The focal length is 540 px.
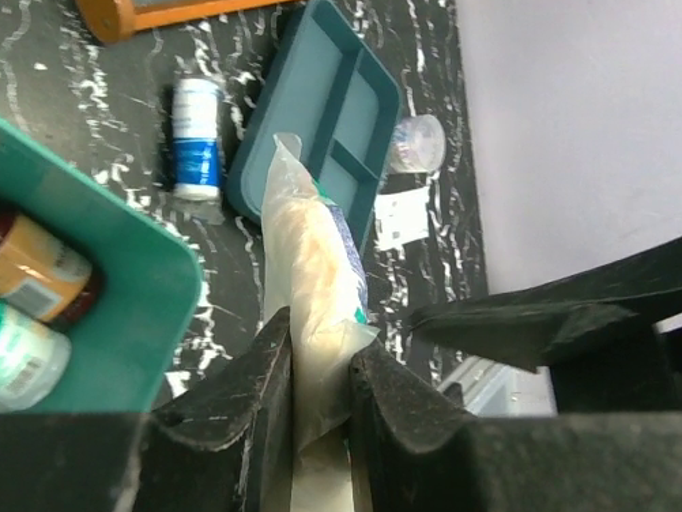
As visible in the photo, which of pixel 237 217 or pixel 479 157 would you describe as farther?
pixel 479 157

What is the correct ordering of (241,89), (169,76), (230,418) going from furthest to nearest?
(241,89), (169,76), (230,418)

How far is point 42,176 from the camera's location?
0.726 feet

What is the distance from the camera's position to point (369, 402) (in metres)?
0.084

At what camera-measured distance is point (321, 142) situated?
19.16 inches

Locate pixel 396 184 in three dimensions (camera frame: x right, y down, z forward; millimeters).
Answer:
(63, -81, 608)

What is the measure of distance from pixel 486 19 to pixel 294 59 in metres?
0.385

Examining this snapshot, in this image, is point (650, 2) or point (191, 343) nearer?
point (191, 343)

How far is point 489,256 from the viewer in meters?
0.839

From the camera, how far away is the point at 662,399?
0.191 meters

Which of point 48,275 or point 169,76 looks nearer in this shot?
point 48,275

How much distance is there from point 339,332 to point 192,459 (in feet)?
0.232

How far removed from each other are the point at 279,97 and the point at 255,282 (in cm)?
16.2

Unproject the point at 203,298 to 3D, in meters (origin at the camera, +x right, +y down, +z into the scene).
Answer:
(-0.106, 0.033, 0.409)

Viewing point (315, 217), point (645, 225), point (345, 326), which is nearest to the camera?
point (345, 326)

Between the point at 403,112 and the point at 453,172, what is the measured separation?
138 millimetres

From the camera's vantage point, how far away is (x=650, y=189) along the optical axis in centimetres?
68.4

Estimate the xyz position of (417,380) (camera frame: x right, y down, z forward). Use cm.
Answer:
(1.3, 2.2, 9.4)

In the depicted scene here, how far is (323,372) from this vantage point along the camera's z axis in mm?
110

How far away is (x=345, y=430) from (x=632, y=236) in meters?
0.713

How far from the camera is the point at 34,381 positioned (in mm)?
272

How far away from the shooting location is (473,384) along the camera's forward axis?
0.772 metres
